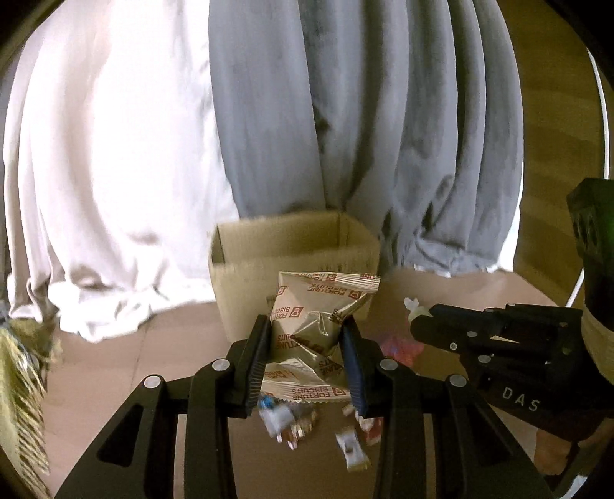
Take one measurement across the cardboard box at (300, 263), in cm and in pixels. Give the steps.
True span ≈ 22.5 cm
Edge pixels: (212, 286), (379, 244)
Span in pixels = √((379 − 212)² + (286 − 244)²) = 172 px
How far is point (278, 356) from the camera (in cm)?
10.3
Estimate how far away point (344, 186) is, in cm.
40.8
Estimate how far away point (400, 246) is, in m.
0.436
